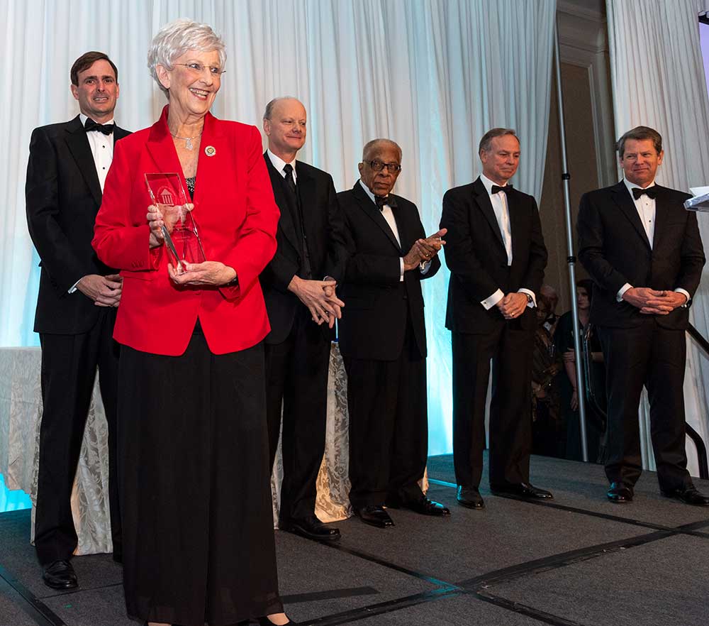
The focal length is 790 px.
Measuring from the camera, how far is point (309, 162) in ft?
16.8

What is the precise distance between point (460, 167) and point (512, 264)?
2077mm

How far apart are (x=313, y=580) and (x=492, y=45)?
461 cm

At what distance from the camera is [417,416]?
12.3ft

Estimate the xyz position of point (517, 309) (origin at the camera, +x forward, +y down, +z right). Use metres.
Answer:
(3.81, -0.02, 0.79)

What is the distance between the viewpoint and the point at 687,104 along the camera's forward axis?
5684 mm

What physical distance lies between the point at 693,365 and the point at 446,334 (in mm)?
1660

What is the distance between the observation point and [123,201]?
83.0 inches

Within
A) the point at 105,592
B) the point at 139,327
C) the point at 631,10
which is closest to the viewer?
the point at 139,327

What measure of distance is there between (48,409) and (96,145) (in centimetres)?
97

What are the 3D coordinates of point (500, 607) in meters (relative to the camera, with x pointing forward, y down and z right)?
(2.36, 0.88, 0.43)

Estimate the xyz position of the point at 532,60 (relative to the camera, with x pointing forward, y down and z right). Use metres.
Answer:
(6.18, -1.97, 1.39)

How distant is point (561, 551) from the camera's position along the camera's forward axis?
9.71 ft

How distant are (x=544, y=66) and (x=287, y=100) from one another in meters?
3.57

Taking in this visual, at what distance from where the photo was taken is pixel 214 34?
2.08 m

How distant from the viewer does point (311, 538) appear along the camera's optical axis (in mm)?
3201

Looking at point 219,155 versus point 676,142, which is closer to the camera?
point 219,155

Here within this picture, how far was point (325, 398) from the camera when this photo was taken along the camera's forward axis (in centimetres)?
335

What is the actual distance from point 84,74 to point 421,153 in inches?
128

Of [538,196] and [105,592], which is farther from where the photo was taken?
[538,196]

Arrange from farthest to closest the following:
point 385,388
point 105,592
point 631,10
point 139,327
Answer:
point 631,10
point 385,388
point 105,592
point 139,327

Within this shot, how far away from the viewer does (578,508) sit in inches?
146

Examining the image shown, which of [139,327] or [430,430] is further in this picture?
[430,430]
